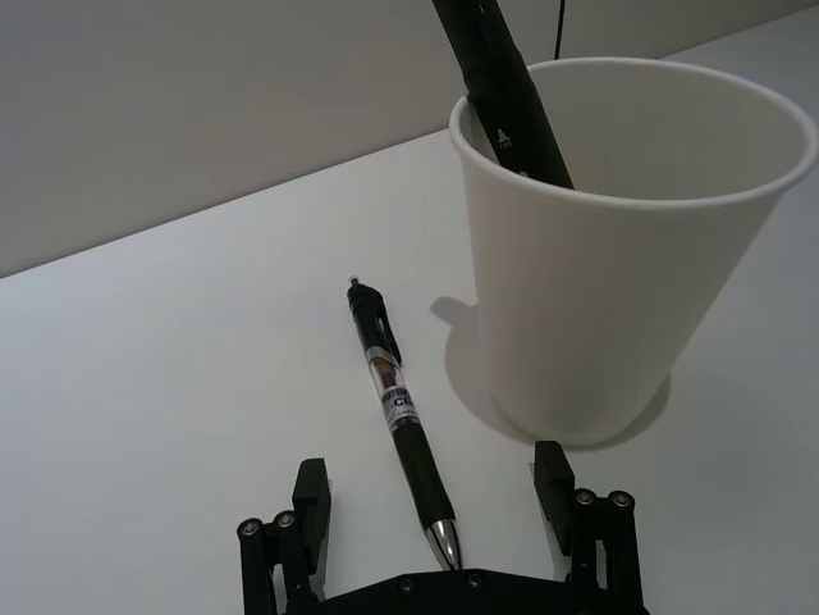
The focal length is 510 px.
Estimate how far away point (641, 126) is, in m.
0.158
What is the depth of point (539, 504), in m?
0.176
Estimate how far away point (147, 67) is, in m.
0.265
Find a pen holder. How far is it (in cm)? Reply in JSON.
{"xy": [598, 276], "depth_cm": 11.7}
